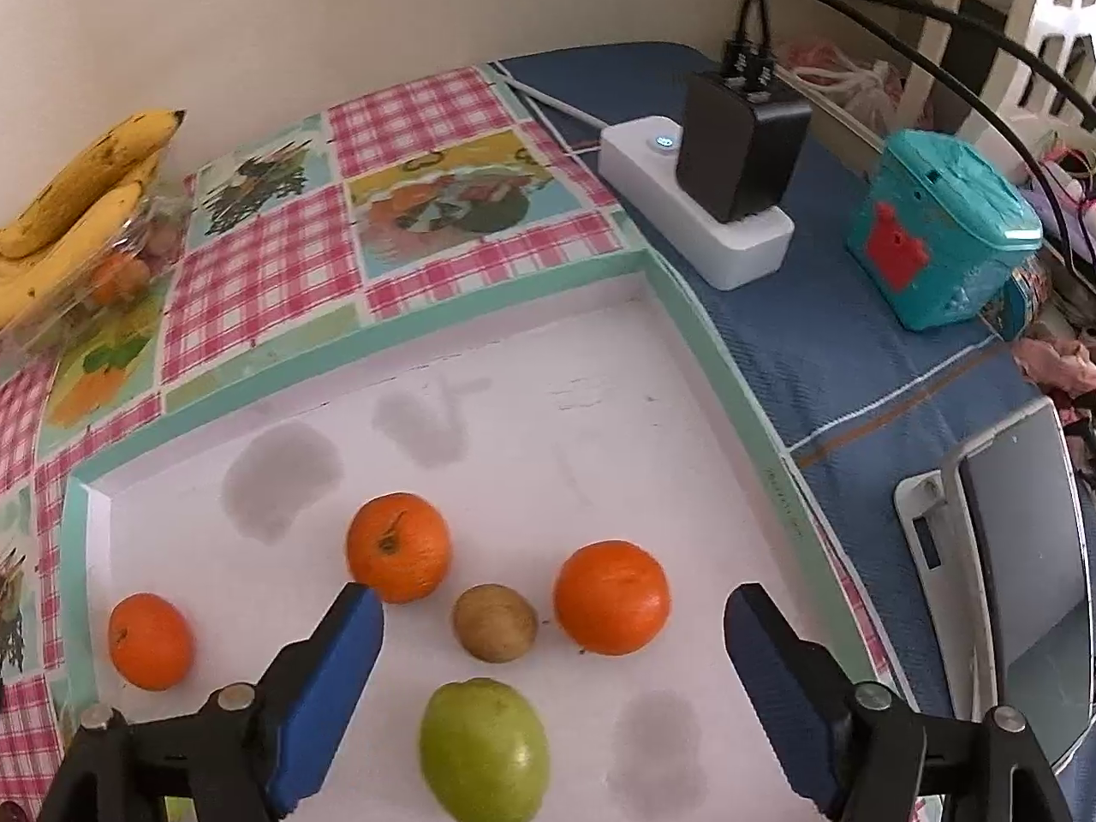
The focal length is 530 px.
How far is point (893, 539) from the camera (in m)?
0.18
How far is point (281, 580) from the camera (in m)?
0.18
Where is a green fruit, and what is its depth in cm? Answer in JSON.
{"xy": [485, 754], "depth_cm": 12.7}
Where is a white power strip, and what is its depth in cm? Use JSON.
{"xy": [692, 212], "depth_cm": 22.6}
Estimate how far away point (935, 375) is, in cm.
21.4
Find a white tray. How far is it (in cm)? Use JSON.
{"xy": [639, 343], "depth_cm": 21.8}
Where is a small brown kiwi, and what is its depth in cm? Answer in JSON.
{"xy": [495, 622], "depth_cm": 15.4}
